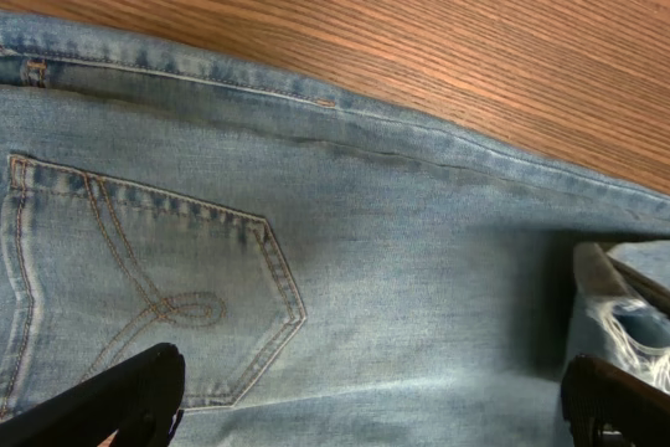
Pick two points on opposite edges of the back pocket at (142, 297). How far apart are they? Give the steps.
Actual size ~ 16.1 cm
Endpoints: (12, 289), (304, 309)
Size in the image = sqrt((304 - 12)**2 + (309 - 289)**2) = 293 px
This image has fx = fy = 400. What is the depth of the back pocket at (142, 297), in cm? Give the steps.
Depth = focal length * actual size / size in the image = 400 * 16.1 / 293 = 22.0 cm
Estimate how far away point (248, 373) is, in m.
0.257
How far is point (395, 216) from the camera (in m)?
0.250
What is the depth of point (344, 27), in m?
0.219
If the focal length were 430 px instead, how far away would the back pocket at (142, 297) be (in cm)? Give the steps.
Depth = focal length * actual size / size in the image = 430 * 16.1 / 293 = 23.6 cm
